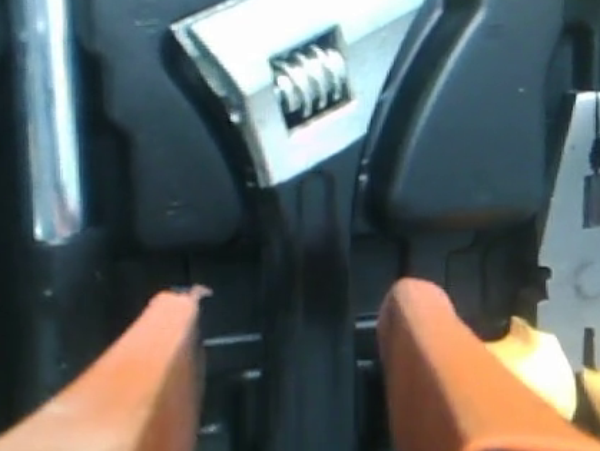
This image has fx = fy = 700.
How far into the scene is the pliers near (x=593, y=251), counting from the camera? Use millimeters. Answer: 155mm.
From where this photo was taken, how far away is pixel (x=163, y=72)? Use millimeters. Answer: 125mm.
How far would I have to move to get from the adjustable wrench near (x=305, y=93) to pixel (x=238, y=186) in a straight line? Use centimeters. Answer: 2.2cm.
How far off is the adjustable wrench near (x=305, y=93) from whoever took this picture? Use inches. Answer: 5.1in.
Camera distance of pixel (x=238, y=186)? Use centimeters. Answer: 13.4cm.
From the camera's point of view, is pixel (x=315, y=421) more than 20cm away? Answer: No.
